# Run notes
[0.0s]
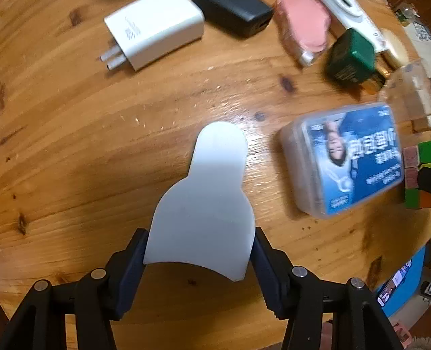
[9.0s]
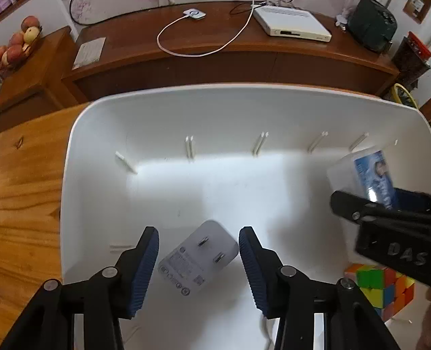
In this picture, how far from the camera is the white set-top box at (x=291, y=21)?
about 25.9 inches
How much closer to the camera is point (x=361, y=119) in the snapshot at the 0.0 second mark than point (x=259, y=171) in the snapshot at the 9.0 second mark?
3.1 inches
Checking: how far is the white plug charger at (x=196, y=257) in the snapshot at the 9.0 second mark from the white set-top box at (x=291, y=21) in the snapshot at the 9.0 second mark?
about 37.3 inches
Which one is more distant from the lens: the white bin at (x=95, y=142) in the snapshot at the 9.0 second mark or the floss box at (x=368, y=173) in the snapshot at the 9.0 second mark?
the floss box
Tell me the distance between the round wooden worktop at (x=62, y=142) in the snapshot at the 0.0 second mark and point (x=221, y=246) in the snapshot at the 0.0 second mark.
about 5.2 inches
